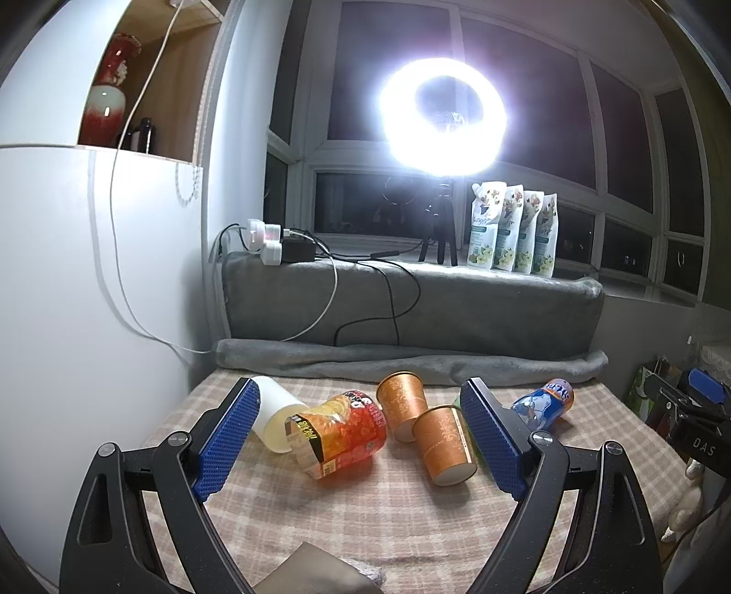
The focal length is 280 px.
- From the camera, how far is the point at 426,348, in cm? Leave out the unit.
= 52.3
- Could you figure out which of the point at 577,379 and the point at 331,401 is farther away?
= point at 577,379
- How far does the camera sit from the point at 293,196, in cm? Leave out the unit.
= 115.7
